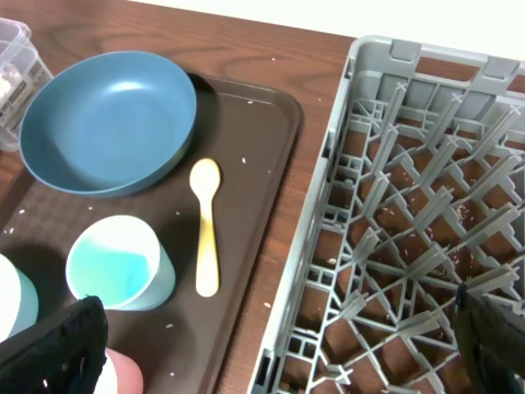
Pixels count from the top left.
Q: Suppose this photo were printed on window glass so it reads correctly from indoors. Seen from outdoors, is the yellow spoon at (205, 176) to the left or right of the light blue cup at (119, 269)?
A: left
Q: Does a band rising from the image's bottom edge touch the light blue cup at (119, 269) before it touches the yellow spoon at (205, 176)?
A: yes
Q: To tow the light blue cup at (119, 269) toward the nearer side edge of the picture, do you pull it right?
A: no
